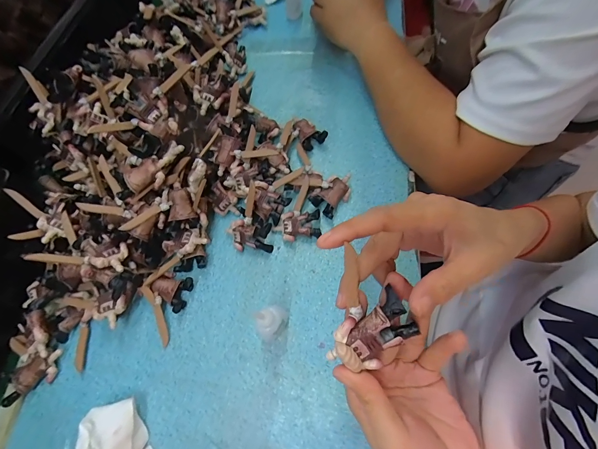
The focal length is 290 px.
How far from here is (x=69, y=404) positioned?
30.5 centimetres

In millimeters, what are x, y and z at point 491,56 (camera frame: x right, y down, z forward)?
(195, -170, 298)

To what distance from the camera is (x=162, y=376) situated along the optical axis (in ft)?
1.02

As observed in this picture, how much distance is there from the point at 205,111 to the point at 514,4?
1.130 ft

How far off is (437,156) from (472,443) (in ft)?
0.90

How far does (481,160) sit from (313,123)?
21.8cm

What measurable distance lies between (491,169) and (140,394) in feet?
1.48

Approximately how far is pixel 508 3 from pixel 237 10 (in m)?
0.37

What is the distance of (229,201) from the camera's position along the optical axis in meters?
0.36

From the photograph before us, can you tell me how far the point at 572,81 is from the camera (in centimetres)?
26.2

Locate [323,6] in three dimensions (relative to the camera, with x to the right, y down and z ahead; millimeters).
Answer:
(33, -299, 405)

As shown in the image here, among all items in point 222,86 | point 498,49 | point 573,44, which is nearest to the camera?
point 573,44

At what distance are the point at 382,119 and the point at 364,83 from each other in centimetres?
6.4

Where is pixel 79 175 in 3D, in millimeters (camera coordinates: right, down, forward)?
(-256, -57, 344)

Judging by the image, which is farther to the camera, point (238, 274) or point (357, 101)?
point (357, 101)

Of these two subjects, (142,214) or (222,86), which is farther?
(222,86)

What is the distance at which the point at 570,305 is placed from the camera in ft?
0.80

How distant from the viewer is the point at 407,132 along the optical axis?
1.192ft

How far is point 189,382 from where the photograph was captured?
0.31 m

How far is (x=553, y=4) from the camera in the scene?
0.811 feet

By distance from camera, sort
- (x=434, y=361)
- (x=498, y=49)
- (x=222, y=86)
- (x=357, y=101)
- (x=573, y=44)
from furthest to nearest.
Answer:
1. (x=357, y=101)
2. (x=222, y=86)
3. (x=498, y=49)
4. (x=573, y=44)
5. (x=434, y=361)

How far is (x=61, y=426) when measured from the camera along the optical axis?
300mm
